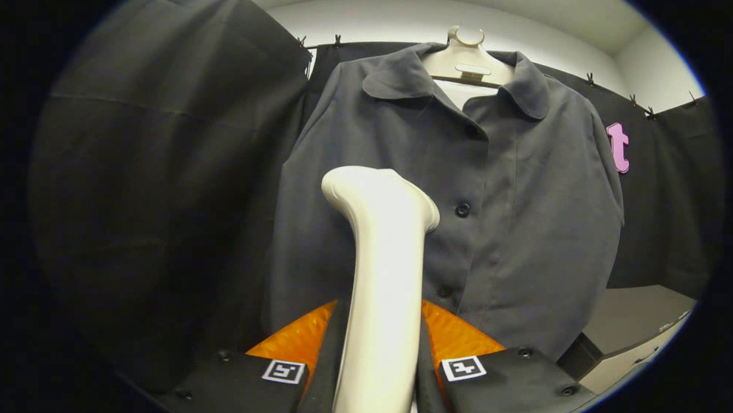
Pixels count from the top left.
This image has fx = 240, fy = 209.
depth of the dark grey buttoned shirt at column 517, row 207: 8.8 in
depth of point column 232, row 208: 31.1 in
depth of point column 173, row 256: 21.7 in
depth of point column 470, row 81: 10.4 in
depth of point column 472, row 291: 8.8 in
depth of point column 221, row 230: 29.7 in
